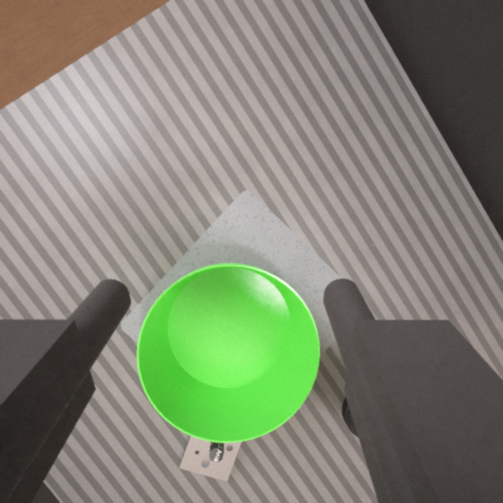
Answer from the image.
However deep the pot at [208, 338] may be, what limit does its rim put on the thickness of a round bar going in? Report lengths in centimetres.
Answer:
23.5
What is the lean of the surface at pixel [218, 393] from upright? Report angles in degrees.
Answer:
12
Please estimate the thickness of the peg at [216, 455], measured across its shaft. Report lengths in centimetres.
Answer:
2.3
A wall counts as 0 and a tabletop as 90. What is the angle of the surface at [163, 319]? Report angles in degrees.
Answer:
11
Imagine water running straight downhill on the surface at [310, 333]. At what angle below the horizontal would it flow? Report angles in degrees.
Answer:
86
